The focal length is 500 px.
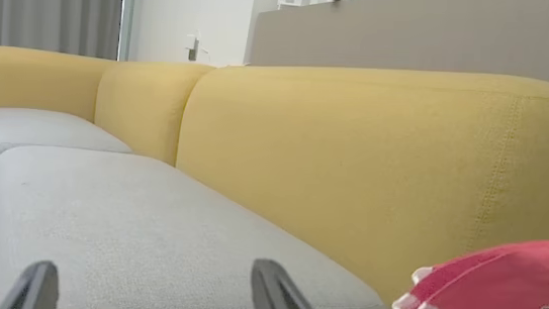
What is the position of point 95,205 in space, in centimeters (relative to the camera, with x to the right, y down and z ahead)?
(-30.7, 8.4, 82.2)

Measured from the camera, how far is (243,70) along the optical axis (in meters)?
1.483

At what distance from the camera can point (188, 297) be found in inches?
23.40

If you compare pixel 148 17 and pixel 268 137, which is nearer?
pixel 268 137

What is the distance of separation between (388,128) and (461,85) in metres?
0.120

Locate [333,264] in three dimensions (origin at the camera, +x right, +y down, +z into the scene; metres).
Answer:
(0.096, 0.183, 0.848)

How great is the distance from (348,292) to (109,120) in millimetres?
1852

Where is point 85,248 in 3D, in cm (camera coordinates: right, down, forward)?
(-25.3, 12.5, 63.1)

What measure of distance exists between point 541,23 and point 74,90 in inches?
83.83

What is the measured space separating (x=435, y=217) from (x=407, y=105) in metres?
0.200

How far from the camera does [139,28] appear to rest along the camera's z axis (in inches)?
121.98

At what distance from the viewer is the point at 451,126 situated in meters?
0.816

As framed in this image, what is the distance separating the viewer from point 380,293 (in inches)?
33.07

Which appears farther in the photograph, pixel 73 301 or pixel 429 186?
pixel 429 186

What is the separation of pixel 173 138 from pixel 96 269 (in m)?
1.143

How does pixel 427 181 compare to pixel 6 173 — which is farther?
pixel 6 173

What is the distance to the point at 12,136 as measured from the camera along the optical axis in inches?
62.16

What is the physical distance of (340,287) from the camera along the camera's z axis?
75.0 centimetres

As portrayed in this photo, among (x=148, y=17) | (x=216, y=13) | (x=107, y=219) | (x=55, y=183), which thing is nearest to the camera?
(x=107, y=219)

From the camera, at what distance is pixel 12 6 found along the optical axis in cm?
306.8

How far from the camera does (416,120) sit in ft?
2.847

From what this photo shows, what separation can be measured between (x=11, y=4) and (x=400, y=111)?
2.999m

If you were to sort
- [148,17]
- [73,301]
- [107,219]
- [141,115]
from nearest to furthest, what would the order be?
1. [73,301]
2. [107,219]
3. [141,115]
4. [148,17]
